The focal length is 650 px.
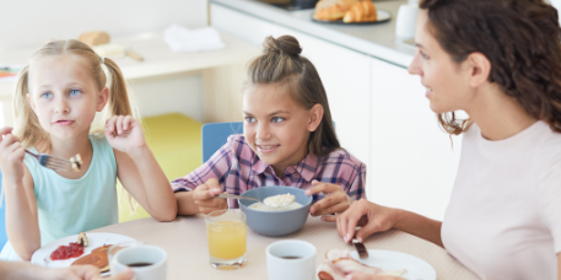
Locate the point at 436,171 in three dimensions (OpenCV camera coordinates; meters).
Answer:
(0.50, 0.10, 2.10)

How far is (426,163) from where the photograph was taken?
2137 mm

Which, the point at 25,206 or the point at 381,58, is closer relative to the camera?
the point at 25,206

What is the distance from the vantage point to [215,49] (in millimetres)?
2699

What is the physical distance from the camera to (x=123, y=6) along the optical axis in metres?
2.94

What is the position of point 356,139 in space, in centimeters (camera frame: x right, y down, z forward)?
(29, 0, 245)

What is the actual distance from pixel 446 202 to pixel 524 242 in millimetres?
1086

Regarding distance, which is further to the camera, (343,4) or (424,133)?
(343,4)

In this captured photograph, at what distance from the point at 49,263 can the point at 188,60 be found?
1600 millimetres

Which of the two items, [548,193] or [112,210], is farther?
[112,210]

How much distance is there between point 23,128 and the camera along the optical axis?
1.47 meters

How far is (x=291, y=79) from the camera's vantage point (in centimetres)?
146

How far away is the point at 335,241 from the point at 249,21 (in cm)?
180

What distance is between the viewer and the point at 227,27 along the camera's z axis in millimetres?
3029

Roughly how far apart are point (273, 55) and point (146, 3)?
1696 mm

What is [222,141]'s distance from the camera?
179 cm

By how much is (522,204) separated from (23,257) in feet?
2.83

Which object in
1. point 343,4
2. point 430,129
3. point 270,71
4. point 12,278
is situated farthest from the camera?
point 343,4

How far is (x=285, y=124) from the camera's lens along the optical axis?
1.44 m

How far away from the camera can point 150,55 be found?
8.63 feet

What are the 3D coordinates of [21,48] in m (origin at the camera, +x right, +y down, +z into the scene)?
(-1.11, -0.39, 2.72)

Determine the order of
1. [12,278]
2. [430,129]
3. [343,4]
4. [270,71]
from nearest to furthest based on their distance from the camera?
[12,278], [270,71], [430,129], [343,4]

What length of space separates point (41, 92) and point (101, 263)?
50 cm
